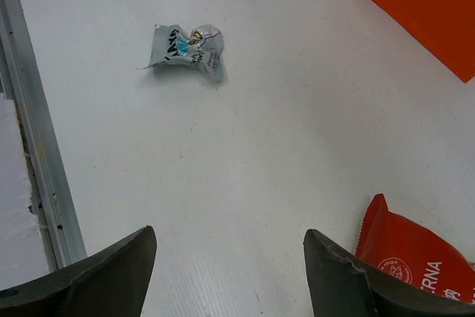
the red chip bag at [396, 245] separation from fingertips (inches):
6.8
